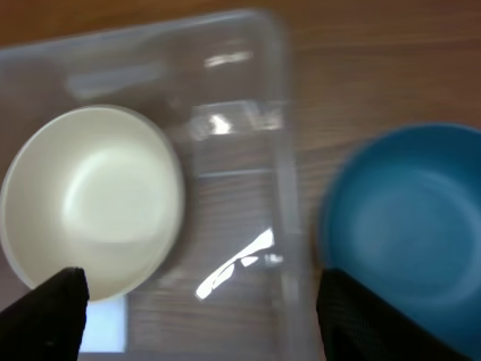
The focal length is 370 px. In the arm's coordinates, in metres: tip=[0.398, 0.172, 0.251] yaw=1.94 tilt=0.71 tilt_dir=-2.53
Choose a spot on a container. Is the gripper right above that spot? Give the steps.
Container: pixel (230, 298)
Spot straight below the gripper: (253, 261)
Offset right in the image ≈ -0.022 m
Offset up in the image ≈ -0.033 m
Image right, in the arm's axes = (cos(yaw), sin(yaw)) = (cos(1.94), sin(1.94)) = (-0.361, 0.933)
Image up, in the arm's axes = (-sin(yaw), cos(yaw)) = (-0.933, -0.361)
Move = offset right × image right + offset up × image up = -0.022 × (-0.361, 0.933) + (-0.033) × (-0.933, -0.361) = (0.039, -0.009) m
Goal = tip + move = (0.398, 0.172) + (0.039, -0.009) = (0.437, 0.163) m
Length of the move = √(0.039² + (-0.009)²) = 0.040 m
Lined up (within 0.02 m)? 0.040 ≥ 0.02, so no
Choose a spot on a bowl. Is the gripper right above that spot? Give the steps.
Bowl: pixel (91, 196)
Spot straight below the gripper: (253, 261)
Offset right in the image ≈ -0.153 m
Offset up in the image ≈ 0.060 m
Image right, in the arm's axes = (cos(yaw), sin(yaw)) = (cos(1.94), sin(1.94)) = (-0.361, 0.933)
Image up, in the arm's axes = (-sin(yaw), cos(yaw)) = (-0.933, -0.361)
Move = offset right × image right + offset up × image up = -0.153 × (-0.361, 0.933) + 0.060 × (-0.933, -0.361) = (-0.001, -0.164) m
Goal = tip + move = (0.398, 0.172) + (-0.001, -0.164) = (0.397, 0.008) m
Length of the move = √((-0.001)² + (-0.164)²) = 0.164 m
Lined up (within 0.02 m)? 0.164 ≥ 0.02, so no
